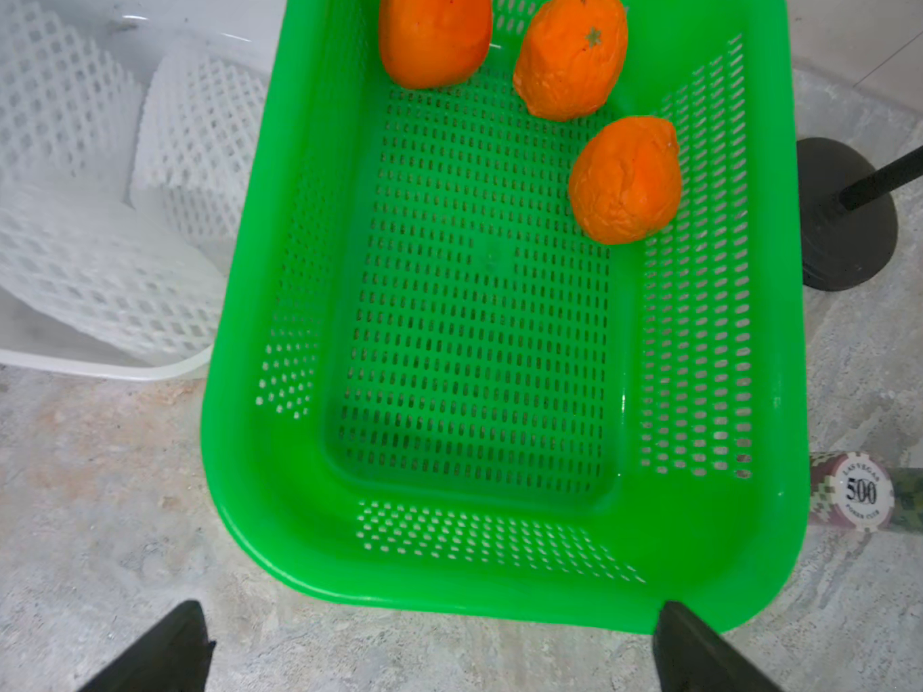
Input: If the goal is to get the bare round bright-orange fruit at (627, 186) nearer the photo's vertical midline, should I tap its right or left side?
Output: Right
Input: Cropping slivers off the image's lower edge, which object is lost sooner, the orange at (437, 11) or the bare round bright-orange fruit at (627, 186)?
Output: The bare round bright-orange fruit
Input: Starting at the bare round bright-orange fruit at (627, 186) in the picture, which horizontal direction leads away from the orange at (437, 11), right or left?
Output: Right
